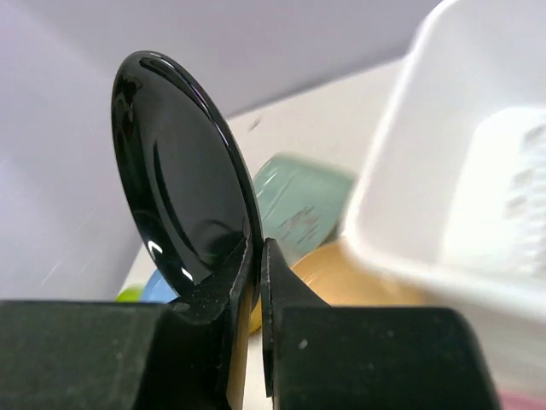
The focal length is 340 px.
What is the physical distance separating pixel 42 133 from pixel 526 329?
0.890 meters

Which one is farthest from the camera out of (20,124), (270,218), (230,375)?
(20,124)

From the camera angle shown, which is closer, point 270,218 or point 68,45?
point 270,218

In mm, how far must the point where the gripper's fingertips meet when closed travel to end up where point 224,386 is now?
83

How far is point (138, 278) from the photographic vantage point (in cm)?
74.8

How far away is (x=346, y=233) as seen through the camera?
0.855 feet

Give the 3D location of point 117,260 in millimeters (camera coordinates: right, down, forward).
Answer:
(-388, 126, 827)

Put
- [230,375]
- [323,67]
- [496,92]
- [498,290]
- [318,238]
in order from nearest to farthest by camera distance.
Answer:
[230,375]
[498,290]
[496,92]
[318,238]
[323,67]

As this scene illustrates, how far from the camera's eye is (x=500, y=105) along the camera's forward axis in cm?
36.9

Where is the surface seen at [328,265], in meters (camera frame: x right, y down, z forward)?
(0.071, 0.071, 0.435)

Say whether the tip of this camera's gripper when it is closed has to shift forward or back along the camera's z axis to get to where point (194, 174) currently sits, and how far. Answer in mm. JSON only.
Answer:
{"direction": "forward", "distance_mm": 38}

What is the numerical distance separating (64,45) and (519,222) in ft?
3.020

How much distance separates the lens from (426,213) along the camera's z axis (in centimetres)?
34.7

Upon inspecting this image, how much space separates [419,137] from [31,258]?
76.8cm

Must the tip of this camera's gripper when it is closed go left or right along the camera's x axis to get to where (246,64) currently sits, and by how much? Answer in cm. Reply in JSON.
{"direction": "left", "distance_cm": 4.7}

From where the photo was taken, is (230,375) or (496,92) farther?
(496,92)

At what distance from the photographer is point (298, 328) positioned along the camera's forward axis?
0.032 m

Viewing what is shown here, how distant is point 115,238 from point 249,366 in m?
0.543

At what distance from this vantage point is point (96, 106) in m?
0.817

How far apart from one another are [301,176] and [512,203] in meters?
0.304

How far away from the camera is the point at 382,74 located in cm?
56.8

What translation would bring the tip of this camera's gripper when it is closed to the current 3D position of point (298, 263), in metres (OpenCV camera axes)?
(0.040, 0.055, 0.302)

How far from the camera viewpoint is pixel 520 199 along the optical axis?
12.49 inches

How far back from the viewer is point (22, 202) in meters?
0.690

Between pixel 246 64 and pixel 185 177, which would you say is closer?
pixel 185 177

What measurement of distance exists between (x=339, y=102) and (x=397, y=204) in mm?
349

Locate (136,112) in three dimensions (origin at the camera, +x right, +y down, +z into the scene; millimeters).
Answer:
(-79, -57, 192)
